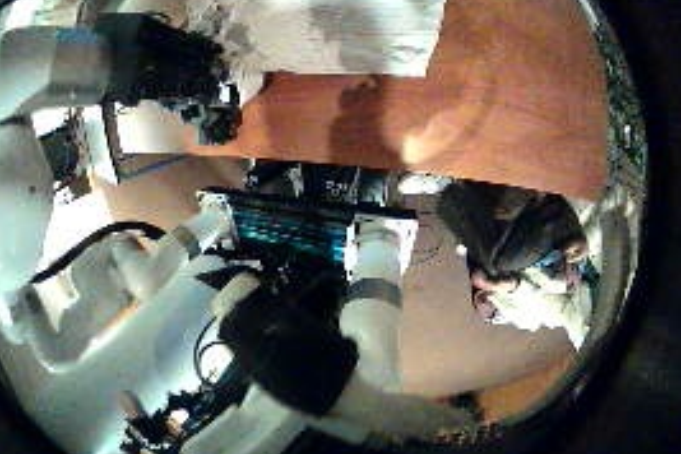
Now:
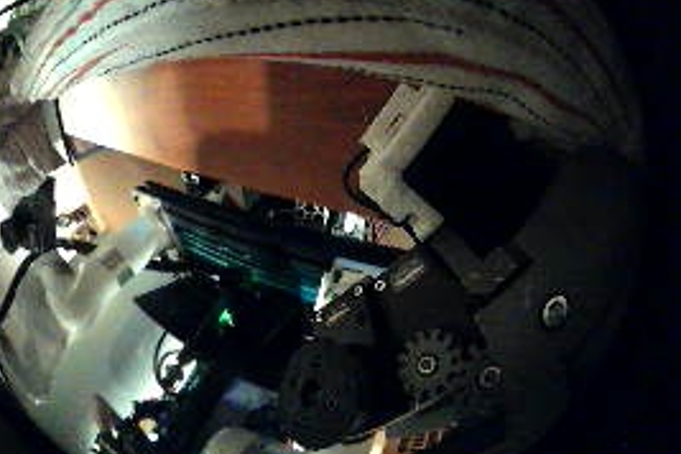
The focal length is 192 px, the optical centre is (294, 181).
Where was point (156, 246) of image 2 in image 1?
[218, 232]
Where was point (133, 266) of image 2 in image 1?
[201, 244]
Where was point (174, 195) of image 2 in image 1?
[236, 192]
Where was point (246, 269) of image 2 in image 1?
[290, 240]
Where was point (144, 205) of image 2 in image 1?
[207, 204]
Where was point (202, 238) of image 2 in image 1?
[257, 220]
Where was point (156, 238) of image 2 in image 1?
[219, 226]
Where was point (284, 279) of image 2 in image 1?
[320, 242]
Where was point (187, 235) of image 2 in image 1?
[244, 222]
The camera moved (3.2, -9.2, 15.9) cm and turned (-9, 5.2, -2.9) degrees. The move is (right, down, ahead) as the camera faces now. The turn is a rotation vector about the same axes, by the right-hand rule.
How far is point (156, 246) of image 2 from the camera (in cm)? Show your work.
Match in image 1: (218, 232)
Lens distortion: too large to triangulate
Estimated depth ≈ 35.1 cm
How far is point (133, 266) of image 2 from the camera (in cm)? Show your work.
Match in image 1: (201, 244)
Lens distortion: too large to triangulate
Estimated depth ≈ 29.1 cm
